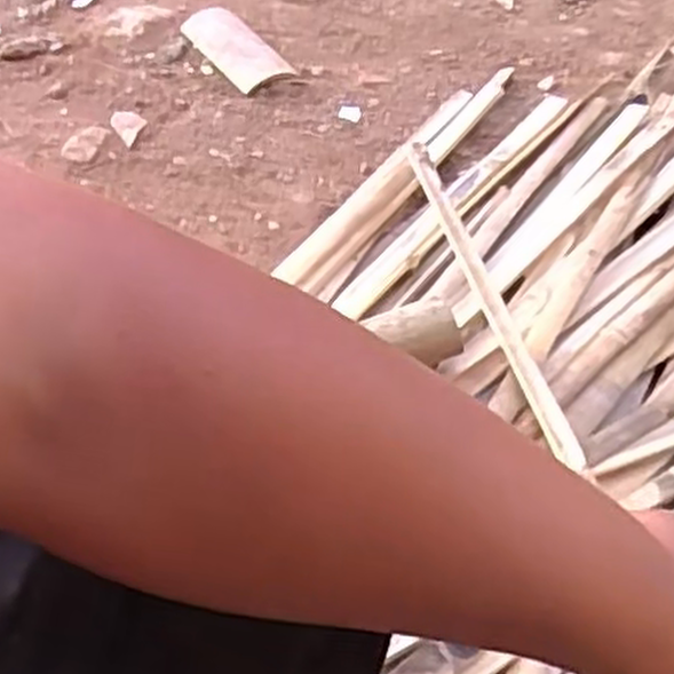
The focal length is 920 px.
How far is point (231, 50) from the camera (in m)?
1.252
